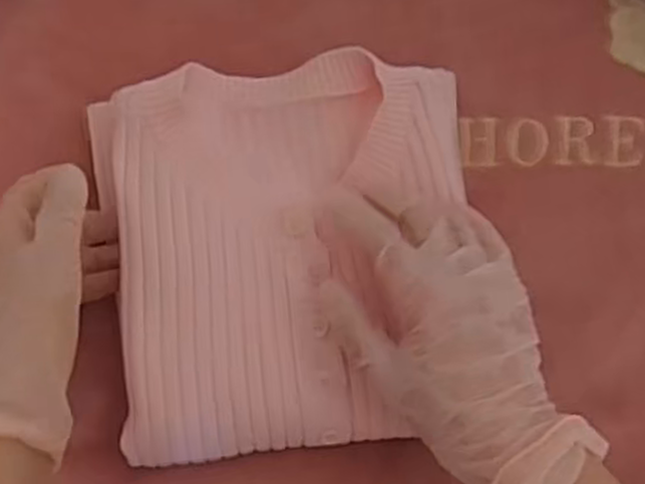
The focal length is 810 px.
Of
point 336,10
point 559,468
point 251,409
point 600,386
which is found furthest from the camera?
point 336,10

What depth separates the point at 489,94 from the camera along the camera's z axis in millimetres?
524

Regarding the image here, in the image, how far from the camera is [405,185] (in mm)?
475

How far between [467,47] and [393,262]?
0.20 m

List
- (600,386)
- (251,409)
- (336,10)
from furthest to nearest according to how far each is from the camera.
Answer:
1. (336,10)
2. (600,386)
3. (251,409)

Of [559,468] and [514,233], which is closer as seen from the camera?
[559,468]

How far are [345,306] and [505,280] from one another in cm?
8.2

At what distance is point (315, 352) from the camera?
438mm

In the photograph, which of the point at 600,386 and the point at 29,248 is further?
the point at 600,386

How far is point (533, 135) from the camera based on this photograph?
1.695ft

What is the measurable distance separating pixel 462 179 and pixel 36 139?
10.48 inches

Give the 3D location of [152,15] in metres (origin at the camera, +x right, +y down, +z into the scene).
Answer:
(-0.112, -0.148, 0.527)

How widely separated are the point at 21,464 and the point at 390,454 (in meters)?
0.20

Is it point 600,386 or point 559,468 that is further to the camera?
point 600,386

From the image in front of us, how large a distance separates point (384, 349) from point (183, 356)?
11.1 centimetres

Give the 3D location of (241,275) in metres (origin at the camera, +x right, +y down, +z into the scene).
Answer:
(-0.045, 0.019, 0.443)

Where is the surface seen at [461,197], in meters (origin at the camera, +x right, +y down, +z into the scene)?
(0.083, -0.027, 0.490)

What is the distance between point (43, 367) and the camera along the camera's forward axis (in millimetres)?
366

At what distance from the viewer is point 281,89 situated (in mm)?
475

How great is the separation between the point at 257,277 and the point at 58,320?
0.11 metres

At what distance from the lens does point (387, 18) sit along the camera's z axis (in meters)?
0.53

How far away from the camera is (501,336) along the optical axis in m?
0.39

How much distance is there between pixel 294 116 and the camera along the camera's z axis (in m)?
0.48
